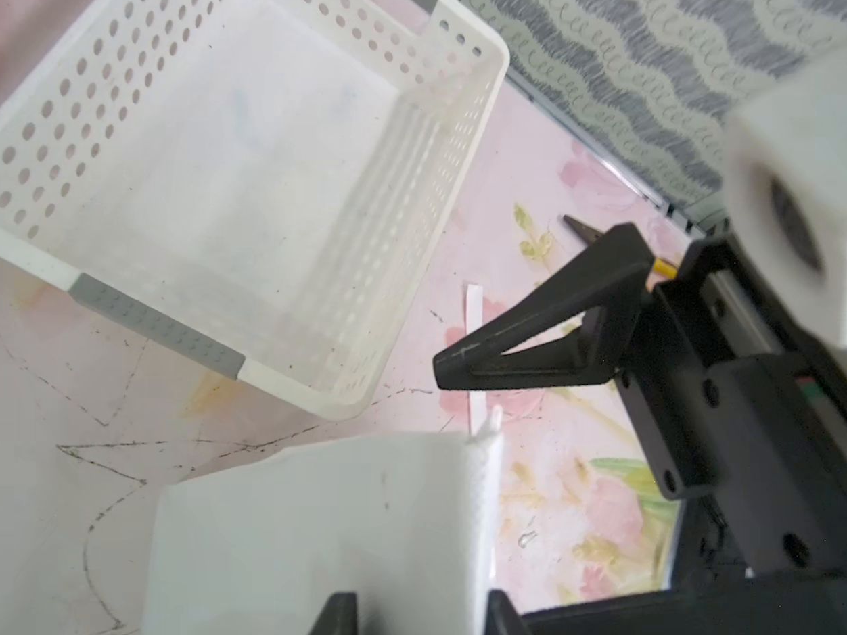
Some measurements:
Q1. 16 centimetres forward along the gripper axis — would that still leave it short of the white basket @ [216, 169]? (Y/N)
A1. Y

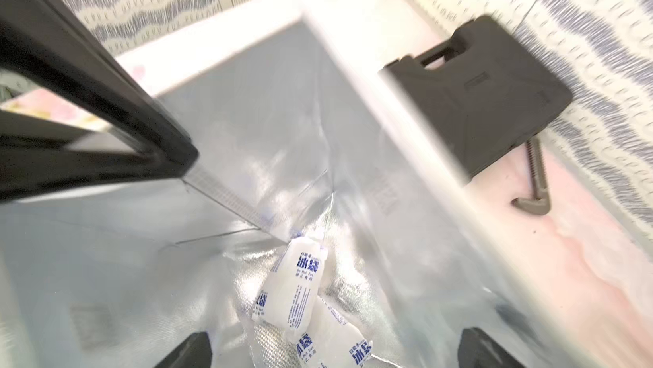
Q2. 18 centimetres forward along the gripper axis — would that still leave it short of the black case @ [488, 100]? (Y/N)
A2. Y

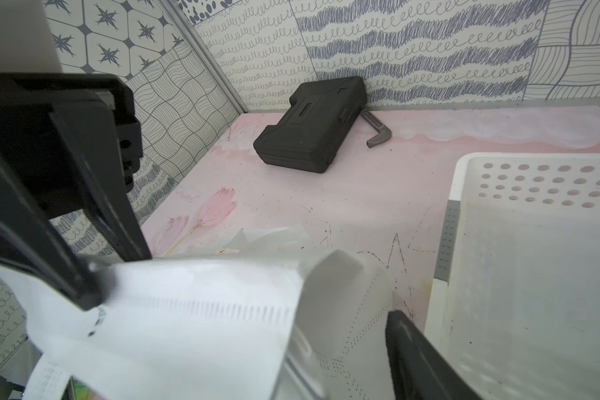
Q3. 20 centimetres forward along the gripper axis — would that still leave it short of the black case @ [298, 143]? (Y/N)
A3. Y

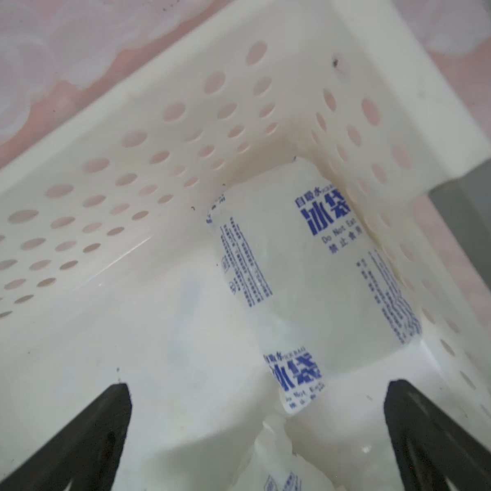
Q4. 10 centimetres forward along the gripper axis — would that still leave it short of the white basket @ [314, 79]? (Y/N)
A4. N

